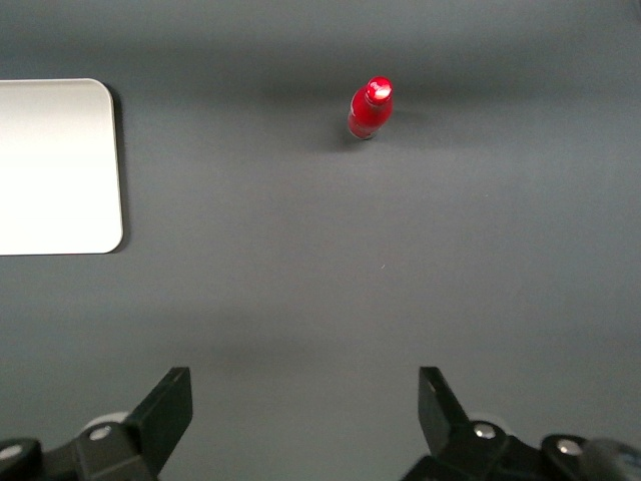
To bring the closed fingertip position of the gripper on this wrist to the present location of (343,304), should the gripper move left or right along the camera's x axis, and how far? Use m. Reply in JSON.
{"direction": "right", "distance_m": 0.038}

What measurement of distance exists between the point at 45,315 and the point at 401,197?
603 mm

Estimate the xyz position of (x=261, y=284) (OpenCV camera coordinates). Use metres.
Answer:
(-0.101, 0.069, 0.616)

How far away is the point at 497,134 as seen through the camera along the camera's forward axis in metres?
0.593

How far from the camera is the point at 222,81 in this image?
585mm

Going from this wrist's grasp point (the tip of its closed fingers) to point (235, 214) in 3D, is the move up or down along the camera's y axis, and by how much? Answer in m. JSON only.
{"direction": "up", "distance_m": 0.094}

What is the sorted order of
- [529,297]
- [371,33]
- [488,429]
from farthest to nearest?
1. [529,297]
2. [371,33]
3. [488,429]

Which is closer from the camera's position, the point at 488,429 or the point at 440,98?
the point at 488,429

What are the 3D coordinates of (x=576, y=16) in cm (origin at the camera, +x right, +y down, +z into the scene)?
(37.8, -33.8, 57.5)

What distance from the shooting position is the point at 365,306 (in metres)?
0.620

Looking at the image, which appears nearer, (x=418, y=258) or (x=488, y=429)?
(x=488, y=429)

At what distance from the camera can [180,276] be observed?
61.6 centimetres

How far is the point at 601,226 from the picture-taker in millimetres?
607

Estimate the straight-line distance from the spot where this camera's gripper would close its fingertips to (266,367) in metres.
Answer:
0.507

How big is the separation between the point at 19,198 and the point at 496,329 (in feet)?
2.582

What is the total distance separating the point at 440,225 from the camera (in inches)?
23.89

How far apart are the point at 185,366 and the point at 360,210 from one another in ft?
1.247

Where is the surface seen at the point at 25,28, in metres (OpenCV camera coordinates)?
(-0.450, -0.319, 0.576)

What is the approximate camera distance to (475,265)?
0.613 meters

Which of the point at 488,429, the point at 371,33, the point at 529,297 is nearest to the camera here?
the point at 488,429

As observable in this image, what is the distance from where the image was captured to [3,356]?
62.8 centimetres

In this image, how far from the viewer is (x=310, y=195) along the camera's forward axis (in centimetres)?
60.2

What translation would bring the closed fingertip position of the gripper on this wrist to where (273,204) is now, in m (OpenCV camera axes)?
(-0.070, -0.110, 0.449)

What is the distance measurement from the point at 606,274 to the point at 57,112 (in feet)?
2.951

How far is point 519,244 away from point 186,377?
1.942ft

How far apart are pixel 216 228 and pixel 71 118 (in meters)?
0.278
